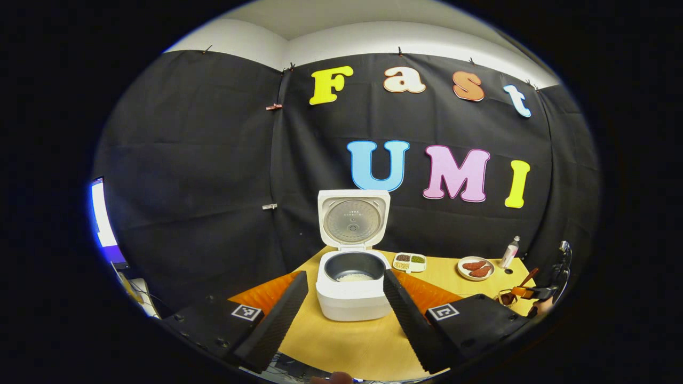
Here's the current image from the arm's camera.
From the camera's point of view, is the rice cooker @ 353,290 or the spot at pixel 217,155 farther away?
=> spot at pixel 217,155
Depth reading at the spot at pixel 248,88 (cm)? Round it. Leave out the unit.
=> 73
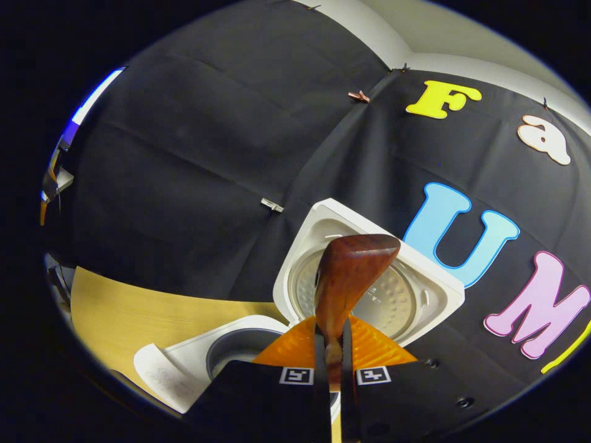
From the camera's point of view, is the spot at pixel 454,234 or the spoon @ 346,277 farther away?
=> spot at pixel 454,234
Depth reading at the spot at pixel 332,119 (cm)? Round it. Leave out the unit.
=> 82
